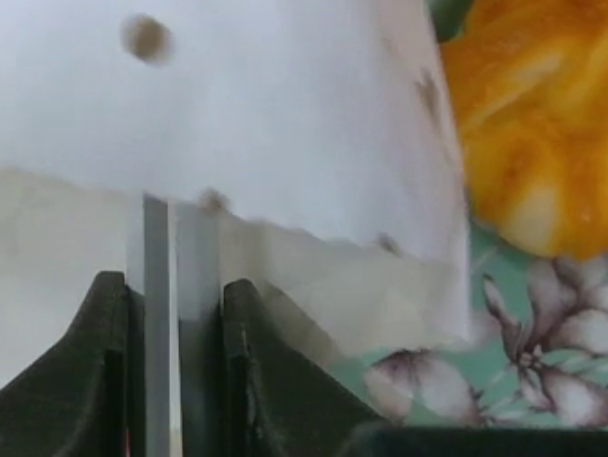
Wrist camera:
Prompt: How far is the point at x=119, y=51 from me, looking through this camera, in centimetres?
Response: Around 8.2 cm.

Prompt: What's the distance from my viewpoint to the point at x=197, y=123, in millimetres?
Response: Around 88 mm.

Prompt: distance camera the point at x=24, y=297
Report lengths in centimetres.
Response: Around 22.8 cm.

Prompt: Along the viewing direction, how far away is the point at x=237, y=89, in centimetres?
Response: Around 9.0 cm.

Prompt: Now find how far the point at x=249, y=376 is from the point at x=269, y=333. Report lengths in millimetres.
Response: Around 18 mm.

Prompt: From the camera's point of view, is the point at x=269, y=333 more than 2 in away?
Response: Yes.

